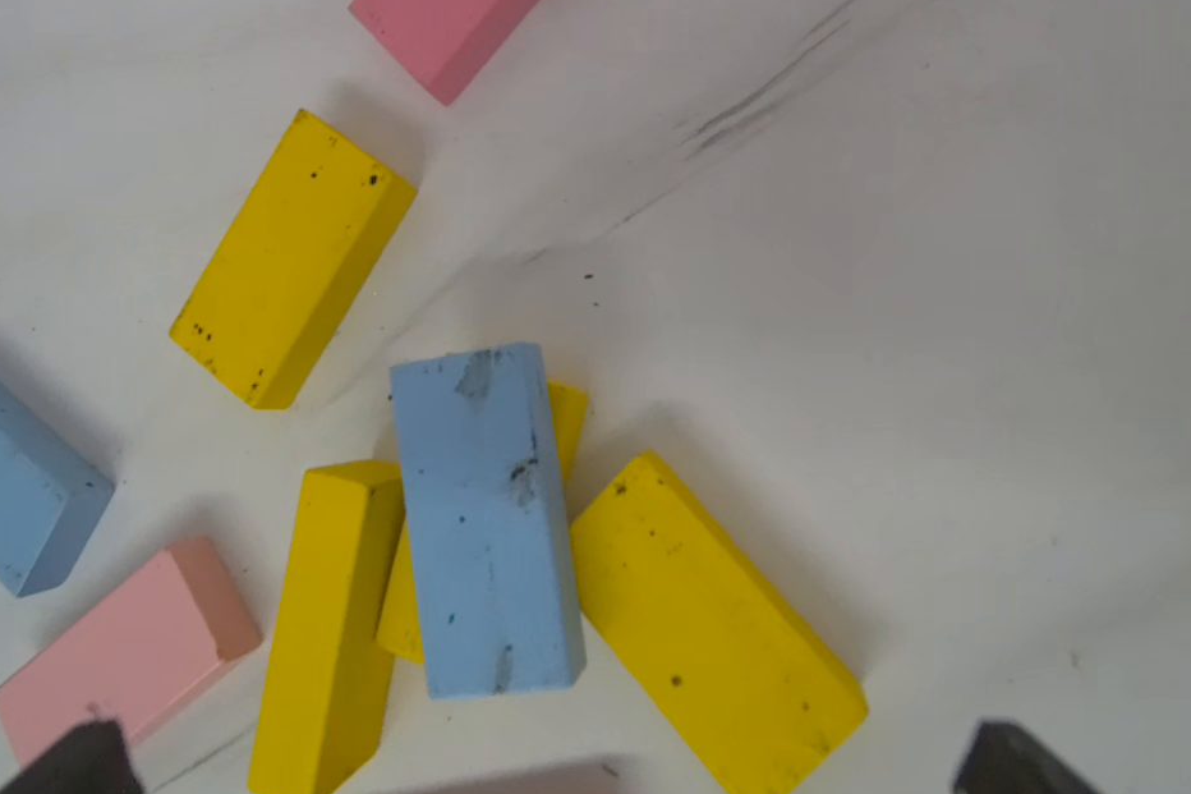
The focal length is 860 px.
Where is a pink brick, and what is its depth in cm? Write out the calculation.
Location: (161, 637)
Edges: (18, 756), (230, 581)
Apparent size = √((230 − 18)² + (756 − 581)²) = 275 px
Physical size ≈ 6.3 cm
Distance from the camera = focal length × physical size ÷ apparent size = 860 × 6.3 ÷ 275 = 19.7 cm
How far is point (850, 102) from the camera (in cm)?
18.5
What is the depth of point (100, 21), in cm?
23.9
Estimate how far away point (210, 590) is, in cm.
20.2
